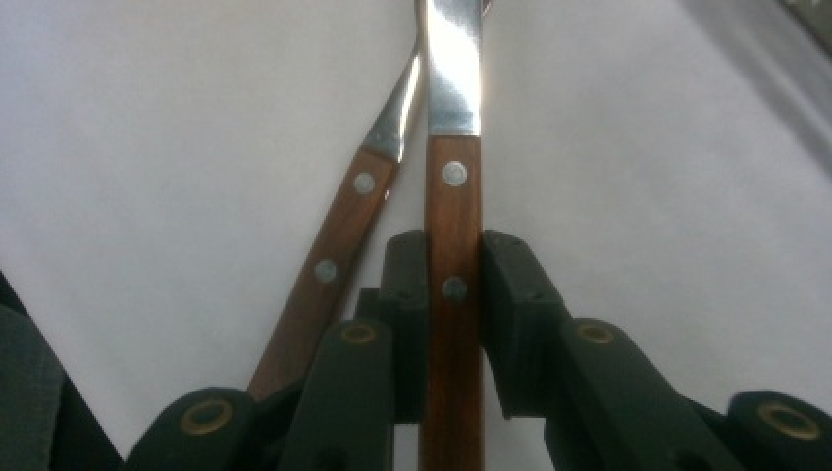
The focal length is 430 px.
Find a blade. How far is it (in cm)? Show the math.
Position in the image: (452, 24)
Edges: (428, 67), (477, 67)
Span in pixels = 477 - 428 = 49 px
Physical span ≈ 1.1 cm
Depth = focal length · physical span / span in pixels = 430 · 1.1 / 49 = 9.7 cm
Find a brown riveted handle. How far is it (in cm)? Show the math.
Position in the image: (316, 297)
Edges: (303, 269), (346, 289)
Span in pixels = √((346 - 303)² + (289 - 269)²) = 47 px
Physical span ≈ 1.4 cm
Depth = focal length · physical span / span in pixels = 430 · 1.4 / 47 = 12.8 cm
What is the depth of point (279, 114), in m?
0.13
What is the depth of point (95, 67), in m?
0.14
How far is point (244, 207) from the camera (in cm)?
13.0
